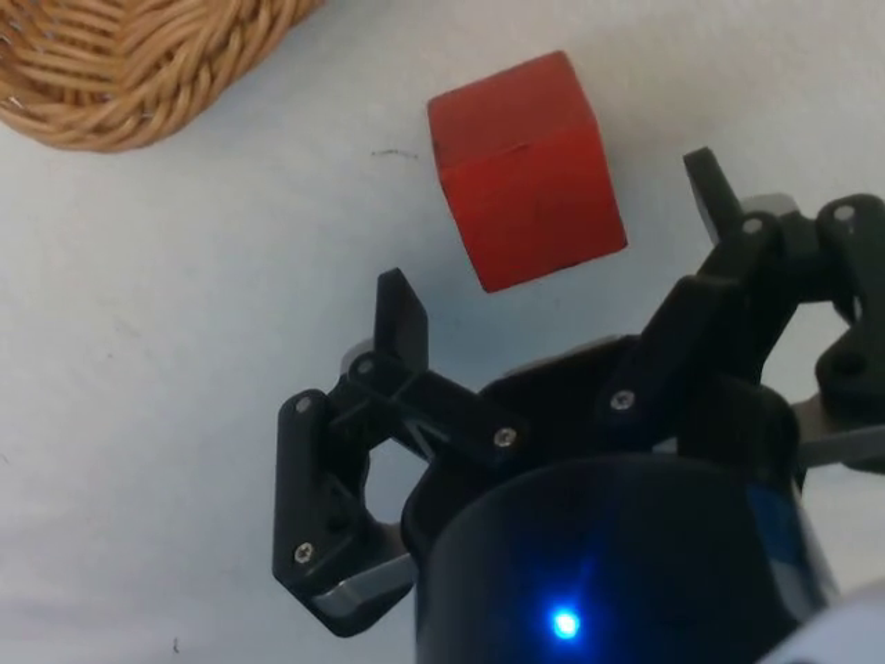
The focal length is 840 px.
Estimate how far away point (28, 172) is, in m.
0.289
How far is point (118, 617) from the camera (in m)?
0.469
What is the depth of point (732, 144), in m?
0.304
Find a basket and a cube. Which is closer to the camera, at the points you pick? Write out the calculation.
Basket: at (126, 71), depth ≈ 21.4 cm
Cube: at (526, 169), depth ≈ 24.6 cm
Compare the depths: 21.4 < 24.6
Closer: basket
